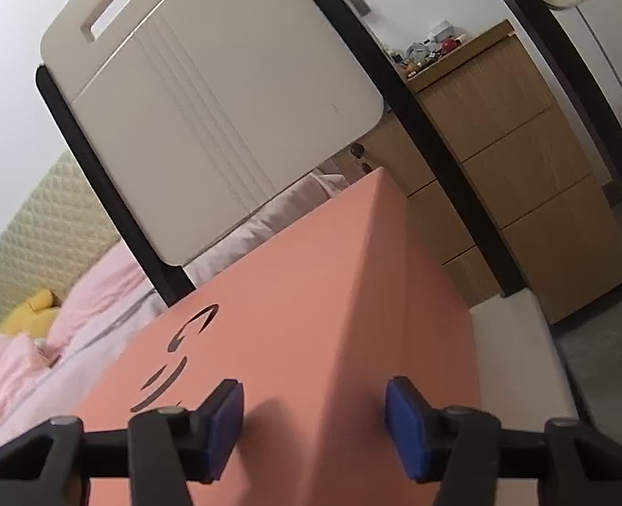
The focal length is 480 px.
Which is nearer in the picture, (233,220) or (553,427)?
(553,427)

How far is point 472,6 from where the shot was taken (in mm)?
1059

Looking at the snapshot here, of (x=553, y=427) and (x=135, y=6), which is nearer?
(x=553, y=427)

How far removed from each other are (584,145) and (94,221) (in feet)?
4.581

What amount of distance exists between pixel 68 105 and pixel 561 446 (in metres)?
0.568

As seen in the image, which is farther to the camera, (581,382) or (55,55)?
(581,382)

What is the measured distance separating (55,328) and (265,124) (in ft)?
3.014

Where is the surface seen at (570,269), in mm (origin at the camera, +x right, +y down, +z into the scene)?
(489, 27, 827)

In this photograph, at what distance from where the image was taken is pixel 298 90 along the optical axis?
0.405 meters

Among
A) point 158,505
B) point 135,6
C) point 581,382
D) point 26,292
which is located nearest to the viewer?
point 158,505

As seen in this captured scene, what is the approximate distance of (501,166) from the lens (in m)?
0.789

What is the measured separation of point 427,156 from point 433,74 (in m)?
0.448

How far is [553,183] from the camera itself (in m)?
0.779

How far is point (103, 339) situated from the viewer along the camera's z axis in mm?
512

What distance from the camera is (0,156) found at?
5.003 ft

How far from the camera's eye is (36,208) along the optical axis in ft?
4.739

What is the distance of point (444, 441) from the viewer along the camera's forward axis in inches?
3.64

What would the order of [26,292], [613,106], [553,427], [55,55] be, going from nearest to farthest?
[553,427]
[55,55]
[613,106]
[26,292]

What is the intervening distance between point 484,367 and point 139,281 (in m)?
0.774

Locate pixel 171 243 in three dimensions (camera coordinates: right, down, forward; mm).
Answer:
(-146, -11, 498)

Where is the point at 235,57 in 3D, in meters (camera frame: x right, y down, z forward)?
(-0.068, -0.177, 0.414)

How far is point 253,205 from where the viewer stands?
1.489 ft

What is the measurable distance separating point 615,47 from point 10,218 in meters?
2.020
